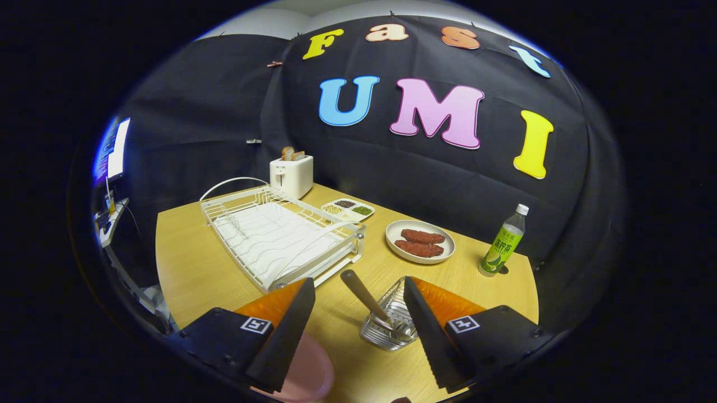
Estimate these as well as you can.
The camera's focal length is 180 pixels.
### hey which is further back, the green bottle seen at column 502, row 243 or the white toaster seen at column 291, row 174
The white toaster

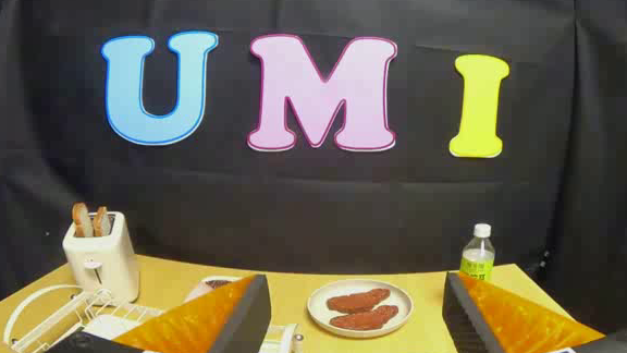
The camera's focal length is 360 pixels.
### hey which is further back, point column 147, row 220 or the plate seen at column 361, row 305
Point column 147, row 220

